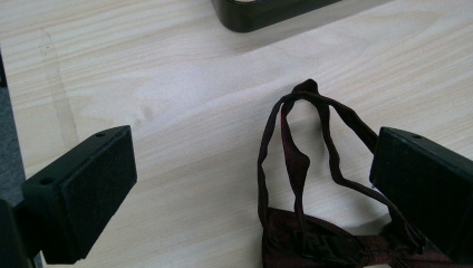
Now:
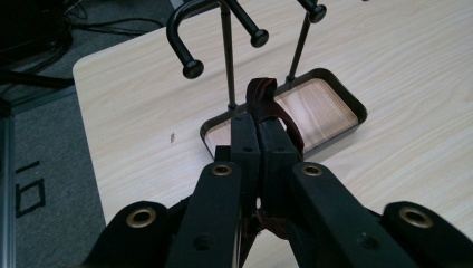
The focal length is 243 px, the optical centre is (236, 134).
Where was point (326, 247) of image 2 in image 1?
on the gripper
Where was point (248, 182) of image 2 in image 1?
moved
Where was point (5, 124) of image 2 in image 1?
out of view
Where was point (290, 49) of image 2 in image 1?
out of view
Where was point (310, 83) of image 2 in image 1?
out of view
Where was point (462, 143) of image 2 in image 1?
out of view
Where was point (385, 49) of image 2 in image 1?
out of view
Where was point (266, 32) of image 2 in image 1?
out of view
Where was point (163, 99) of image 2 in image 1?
out of view
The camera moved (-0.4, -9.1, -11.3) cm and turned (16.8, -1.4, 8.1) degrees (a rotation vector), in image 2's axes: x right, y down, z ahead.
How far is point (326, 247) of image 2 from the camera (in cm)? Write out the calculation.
In image 1: it moves with the camera, so can't triangulate
Estimated depth ≈ 5.5 cm
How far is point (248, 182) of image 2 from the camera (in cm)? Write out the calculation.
In image 1: it moved, so can't triangulate
Estimated depth ≈ 8.6 cm
